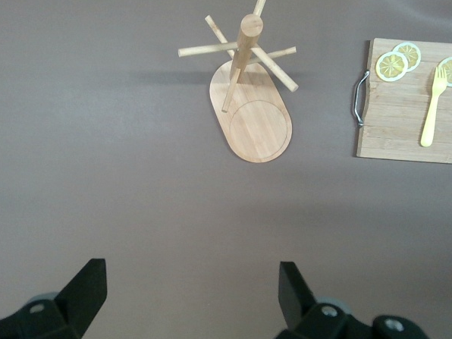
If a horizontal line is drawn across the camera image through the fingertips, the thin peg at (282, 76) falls above it.
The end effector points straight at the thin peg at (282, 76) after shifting 3.6 in right and 5.9 in up.
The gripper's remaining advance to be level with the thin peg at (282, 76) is 7.5 in.
